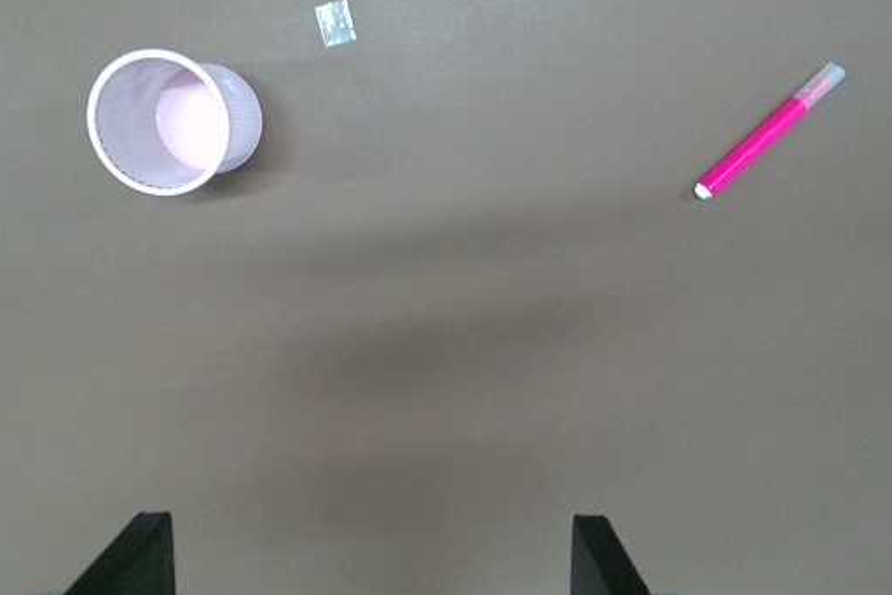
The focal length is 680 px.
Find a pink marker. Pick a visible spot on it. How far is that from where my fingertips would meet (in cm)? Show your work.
Where the fingertips would meet: at (374, 530), depth ≈ 16.4 cm
Pink marker: at (833, 74), depth ≈ 49.1 cm
Forward = object depth - fingertip depth = 49.1 - 16.4 = 32.7 cm
Right of the fingertips ≈ 31.5 cm
Down from the fingertips ≈ -20.9 cm
Distance = sqrt(forward^2 + right^2 + down^2) = sqrt(32.7^2 + 31.5^2 + (-20.9)^2) = 50.0 cm
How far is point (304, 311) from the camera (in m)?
0.55
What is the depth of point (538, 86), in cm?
50.1
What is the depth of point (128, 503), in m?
0.59
